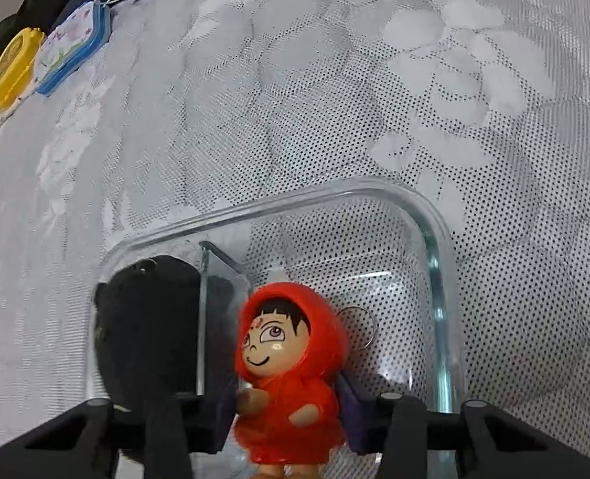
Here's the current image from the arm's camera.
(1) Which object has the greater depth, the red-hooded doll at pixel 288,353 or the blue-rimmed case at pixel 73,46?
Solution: blue-rimmed case
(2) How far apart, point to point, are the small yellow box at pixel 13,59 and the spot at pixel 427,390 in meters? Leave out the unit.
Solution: 0.781
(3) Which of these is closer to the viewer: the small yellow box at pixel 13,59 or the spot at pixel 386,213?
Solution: spot at pixel 386,213
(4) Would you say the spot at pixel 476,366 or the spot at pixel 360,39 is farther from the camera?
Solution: spot at pixel 360,39
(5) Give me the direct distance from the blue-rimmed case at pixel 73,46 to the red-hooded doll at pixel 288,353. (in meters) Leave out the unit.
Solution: 0.525
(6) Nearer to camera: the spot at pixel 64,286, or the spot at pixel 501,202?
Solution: spot at pixel 501,202
